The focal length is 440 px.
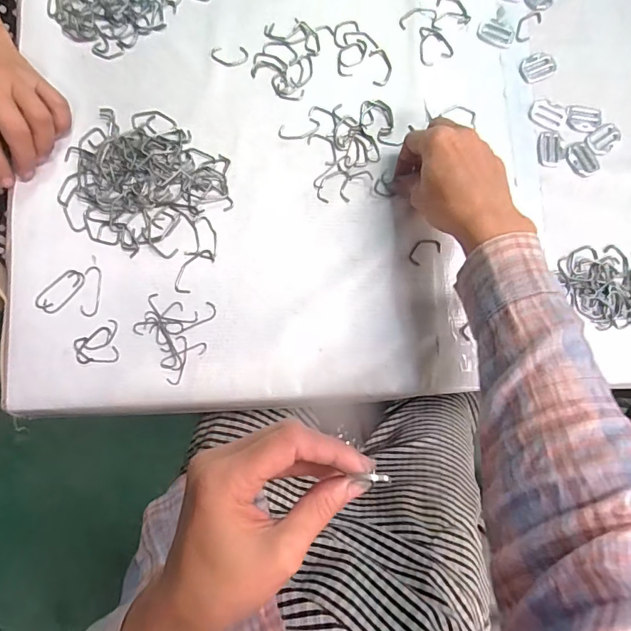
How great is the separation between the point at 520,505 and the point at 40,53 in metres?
0.527

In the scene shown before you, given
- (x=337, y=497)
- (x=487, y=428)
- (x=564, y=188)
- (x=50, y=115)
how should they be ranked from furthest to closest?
1. (x=564, y=188)
2. (x=50, y=115)
3. (x=487, y=428)
4. (x=337, y=497)

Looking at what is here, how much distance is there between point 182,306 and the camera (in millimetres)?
376

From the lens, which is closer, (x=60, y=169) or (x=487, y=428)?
(x=487, y=428)

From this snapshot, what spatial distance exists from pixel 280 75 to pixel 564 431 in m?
0.372

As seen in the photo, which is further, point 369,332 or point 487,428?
point 369,332

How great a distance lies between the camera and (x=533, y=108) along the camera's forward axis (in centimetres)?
41.5

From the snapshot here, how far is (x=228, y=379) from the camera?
0.372 meters

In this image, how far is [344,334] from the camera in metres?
0.381

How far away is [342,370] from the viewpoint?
378 millimetres

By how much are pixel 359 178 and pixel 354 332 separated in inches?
5.51

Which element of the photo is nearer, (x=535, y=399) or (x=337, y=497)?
(x=337, y=497)

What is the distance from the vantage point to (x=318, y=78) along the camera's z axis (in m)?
0.408

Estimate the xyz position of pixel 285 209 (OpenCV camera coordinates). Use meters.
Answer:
(-0.027, -0.095, 0.393)

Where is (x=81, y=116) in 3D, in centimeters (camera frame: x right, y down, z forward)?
(-21.0, -17.8, 39.1)

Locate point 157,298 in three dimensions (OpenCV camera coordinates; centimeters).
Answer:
(-13.6, -1.5, 37.7)

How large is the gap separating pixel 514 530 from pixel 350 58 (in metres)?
0.409

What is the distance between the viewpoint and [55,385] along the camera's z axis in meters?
0.364

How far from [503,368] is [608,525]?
9.5 centimetres

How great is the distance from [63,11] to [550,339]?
0.493 meters

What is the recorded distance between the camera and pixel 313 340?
38.0 centimetres

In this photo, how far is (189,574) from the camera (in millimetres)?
201

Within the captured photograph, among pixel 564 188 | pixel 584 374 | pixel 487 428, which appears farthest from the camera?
pixel 564 188
